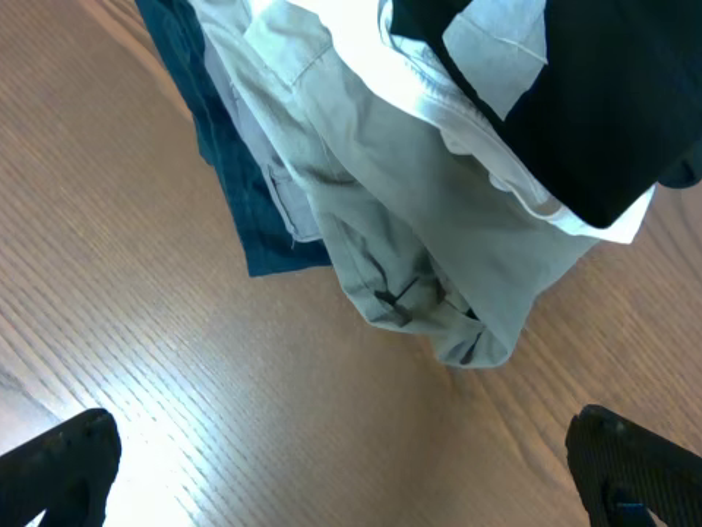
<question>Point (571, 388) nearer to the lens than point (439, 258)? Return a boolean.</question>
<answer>false</answer>
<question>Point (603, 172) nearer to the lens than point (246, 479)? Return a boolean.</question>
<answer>true</answer>
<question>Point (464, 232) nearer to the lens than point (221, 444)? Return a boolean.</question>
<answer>true</answer>
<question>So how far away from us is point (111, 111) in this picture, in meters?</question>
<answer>The camera is 0.311 m from point (111, 111).</answer>
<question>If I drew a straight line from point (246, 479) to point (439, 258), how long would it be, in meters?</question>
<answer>I'd say 0.190 m.</answer>
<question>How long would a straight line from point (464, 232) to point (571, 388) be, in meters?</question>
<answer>0.180 m</answer>
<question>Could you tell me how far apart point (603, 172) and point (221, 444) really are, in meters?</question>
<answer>Approximately 0.268 m.</answer>
